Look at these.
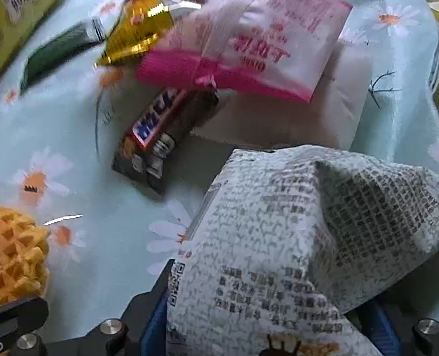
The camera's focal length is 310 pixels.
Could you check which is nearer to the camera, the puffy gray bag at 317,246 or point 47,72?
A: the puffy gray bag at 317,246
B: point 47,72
A
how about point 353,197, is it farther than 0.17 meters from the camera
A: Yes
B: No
B
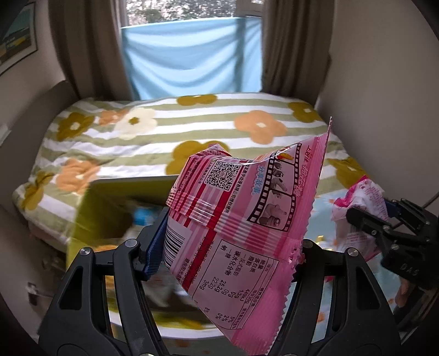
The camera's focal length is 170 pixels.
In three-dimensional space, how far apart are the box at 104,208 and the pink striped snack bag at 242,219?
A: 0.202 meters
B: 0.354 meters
B
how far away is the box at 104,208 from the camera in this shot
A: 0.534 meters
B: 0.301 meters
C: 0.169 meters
B
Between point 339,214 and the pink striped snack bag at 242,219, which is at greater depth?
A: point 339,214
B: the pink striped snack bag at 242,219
A
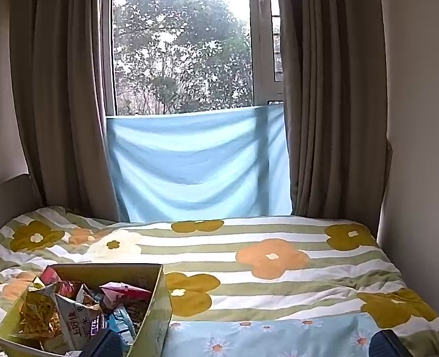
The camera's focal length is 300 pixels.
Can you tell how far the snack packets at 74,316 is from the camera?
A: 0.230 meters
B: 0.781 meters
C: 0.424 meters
C
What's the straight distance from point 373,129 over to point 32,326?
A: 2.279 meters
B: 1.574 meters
B
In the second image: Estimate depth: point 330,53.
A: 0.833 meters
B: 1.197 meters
A
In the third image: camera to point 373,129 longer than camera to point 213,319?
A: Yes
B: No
A
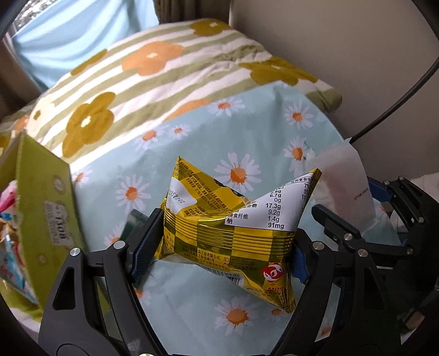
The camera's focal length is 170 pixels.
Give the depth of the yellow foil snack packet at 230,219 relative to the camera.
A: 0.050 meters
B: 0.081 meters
B
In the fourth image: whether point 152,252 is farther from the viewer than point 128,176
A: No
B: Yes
A
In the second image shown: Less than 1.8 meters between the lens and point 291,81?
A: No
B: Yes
B
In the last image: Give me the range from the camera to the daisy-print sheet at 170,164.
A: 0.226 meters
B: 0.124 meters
A
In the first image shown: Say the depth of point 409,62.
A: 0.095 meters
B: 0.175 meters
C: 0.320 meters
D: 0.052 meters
B
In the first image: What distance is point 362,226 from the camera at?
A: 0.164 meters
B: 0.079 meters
B
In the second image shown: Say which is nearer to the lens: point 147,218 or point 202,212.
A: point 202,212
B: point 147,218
A
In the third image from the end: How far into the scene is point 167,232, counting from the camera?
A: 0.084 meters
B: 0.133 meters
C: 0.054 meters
A
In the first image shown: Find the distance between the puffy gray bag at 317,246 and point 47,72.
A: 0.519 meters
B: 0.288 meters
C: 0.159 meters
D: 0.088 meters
B
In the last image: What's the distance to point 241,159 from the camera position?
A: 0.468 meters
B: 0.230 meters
B
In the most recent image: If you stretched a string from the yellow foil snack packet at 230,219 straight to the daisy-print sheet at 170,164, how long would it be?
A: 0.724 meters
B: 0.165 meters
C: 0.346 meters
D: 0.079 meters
B
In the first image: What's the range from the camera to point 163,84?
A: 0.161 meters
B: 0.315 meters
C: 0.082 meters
A
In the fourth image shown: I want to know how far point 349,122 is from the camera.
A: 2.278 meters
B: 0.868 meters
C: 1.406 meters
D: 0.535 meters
D
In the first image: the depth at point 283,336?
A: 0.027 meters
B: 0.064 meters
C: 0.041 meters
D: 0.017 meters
B
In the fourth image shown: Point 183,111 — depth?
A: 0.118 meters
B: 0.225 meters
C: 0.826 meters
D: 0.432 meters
D
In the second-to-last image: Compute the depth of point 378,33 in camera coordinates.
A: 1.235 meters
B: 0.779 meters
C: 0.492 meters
A
